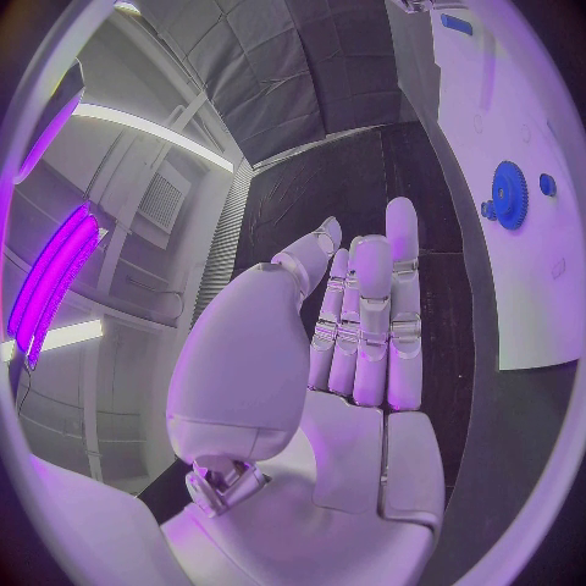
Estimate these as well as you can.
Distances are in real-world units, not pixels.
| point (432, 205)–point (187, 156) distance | 276.0 cm. |
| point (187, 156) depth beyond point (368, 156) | 84.5 cm. |
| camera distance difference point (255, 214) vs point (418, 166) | 48.2 cm. |
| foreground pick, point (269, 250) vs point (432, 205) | Point (432, 205). |
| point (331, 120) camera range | 96.6 cm. |
